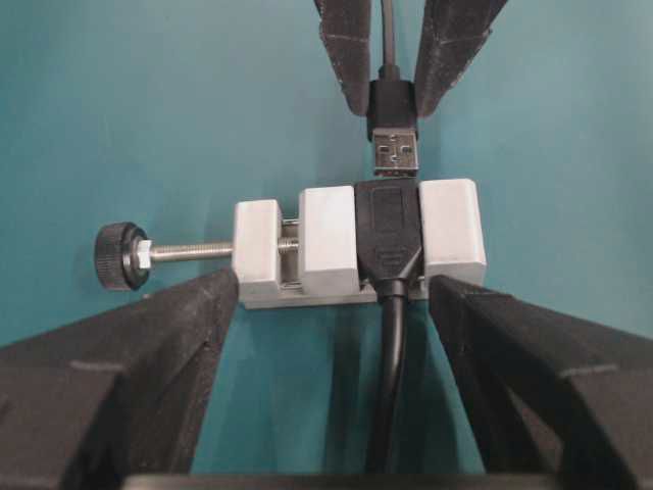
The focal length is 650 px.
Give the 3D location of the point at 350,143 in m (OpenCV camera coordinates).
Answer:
(0.011, -0.030, 0.201)

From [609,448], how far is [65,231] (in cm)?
16.5

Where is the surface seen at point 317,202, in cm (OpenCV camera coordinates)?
(0.0, -1.0, 16.3)

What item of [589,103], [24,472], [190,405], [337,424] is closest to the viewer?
[24,472]

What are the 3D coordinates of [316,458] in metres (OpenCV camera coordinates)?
(0.000, 0.052, 0.157)

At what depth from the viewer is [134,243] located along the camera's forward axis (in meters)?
0.17

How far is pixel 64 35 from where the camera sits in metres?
0.24

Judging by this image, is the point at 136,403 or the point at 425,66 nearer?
the point at 136,403

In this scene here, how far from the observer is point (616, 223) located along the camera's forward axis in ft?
0.58

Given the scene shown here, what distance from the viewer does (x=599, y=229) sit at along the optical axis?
17.6cm

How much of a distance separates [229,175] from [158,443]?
9.7 centimetres

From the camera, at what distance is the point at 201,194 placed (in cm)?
19.8

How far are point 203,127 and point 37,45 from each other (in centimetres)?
8.3

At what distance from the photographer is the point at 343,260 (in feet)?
0.50

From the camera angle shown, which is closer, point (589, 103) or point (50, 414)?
point (50, 414)

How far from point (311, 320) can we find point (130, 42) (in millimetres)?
131

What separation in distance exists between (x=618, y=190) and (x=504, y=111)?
1.62 inches

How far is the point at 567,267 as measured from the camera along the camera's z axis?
0.17 m

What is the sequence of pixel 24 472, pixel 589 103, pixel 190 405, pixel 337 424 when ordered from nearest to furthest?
pixel 24 472, pixel 190 405, pixel 337 424, pixel 589 103

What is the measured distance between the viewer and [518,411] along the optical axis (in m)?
0.12

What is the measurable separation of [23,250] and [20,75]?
7.7 centimetres

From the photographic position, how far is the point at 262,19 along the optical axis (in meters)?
0.23

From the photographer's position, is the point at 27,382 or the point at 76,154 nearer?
the point at 27,382
